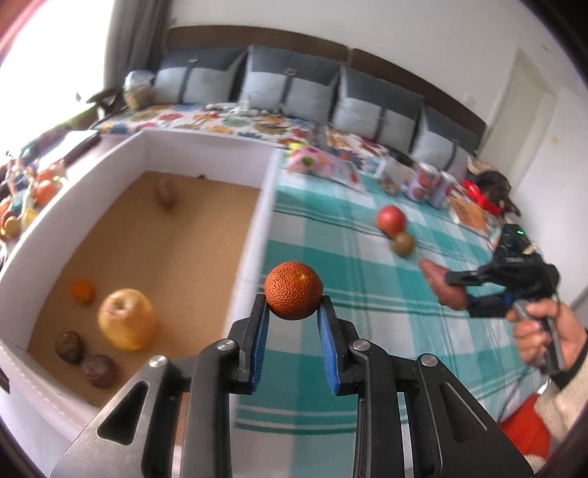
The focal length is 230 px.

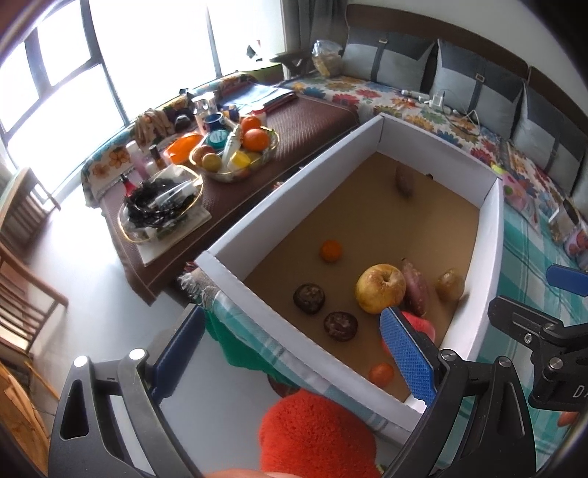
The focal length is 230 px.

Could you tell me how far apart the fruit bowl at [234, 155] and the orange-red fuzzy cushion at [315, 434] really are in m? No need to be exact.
About 0.54 m apart.
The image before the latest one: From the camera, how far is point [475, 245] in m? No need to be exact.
The camera is 0.55 m from point [475, 245].
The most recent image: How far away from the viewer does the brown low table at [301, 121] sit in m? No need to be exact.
Depth: 0.75 m.
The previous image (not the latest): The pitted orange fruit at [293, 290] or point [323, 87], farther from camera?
Point [323, 87] is further.
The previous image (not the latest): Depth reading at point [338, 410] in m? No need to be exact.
About 0.20 m from the camera.
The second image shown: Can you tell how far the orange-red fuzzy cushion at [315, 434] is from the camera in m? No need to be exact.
It's roughly 0.17 m from the lens.
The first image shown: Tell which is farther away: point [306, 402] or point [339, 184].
Point [339, 184], I'd say.
